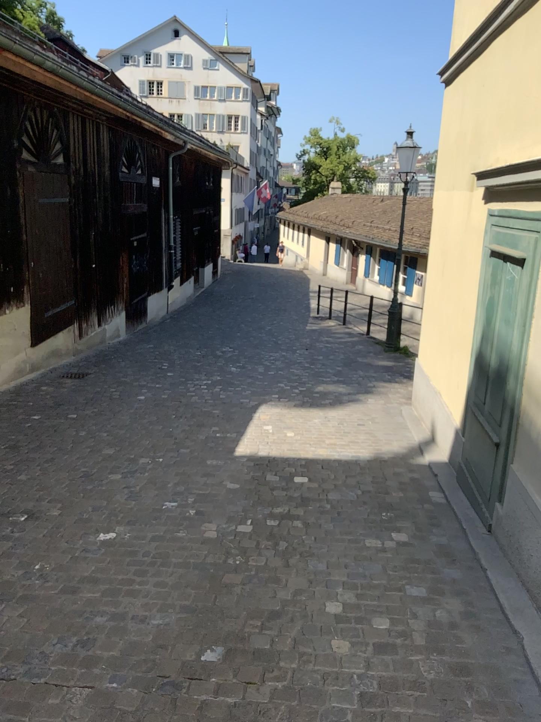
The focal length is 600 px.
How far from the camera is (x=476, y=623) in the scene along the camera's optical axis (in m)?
2.67

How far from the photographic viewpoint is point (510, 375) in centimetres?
334

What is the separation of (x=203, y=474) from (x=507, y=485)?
2.28m

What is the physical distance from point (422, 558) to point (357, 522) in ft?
1.90

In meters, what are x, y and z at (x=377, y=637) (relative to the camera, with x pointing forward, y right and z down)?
(2.55, 0.45, 1.18)

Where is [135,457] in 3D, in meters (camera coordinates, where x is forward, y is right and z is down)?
(4.96, -1.12, 0.81)

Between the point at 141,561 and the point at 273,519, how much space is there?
36.6 inches

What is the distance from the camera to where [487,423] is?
3.73m

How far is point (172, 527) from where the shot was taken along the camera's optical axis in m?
3.65

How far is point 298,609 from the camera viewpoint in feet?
9.06

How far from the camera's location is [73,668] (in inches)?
91.9

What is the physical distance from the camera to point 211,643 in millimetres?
2502

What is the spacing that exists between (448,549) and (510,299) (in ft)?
4.83

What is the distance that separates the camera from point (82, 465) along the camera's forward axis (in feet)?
15.5

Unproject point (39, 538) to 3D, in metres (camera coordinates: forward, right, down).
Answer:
(3.50, -1.35, 1.04)

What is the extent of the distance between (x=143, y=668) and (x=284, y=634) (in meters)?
0.60

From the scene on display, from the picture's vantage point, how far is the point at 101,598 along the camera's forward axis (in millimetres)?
2844
